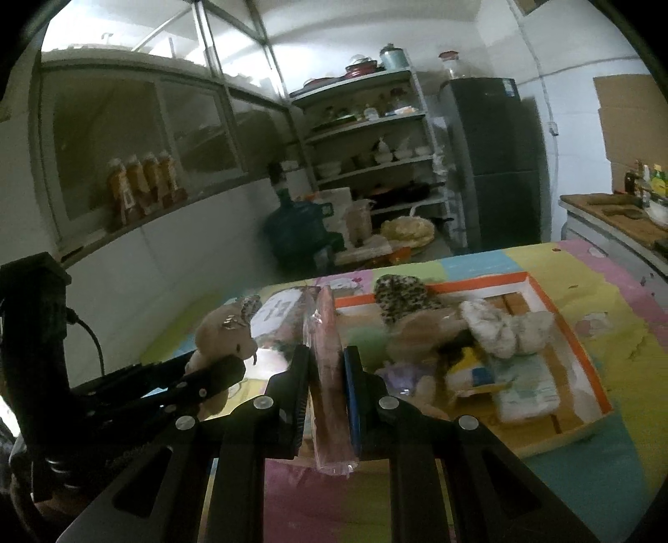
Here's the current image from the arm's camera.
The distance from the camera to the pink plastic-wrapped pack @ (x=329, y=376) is 0.107 meters.
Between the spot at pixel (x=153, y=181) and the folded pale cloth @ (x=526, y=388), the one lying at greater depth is the spot at pixel (x=153, y=181).
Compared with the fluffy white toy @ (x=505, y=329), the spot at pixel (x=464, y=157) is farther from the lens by 1.334 meters.
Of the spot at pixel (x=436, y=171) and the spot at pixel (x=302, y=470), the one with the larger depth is the spot at pixel (x=436, y=171).
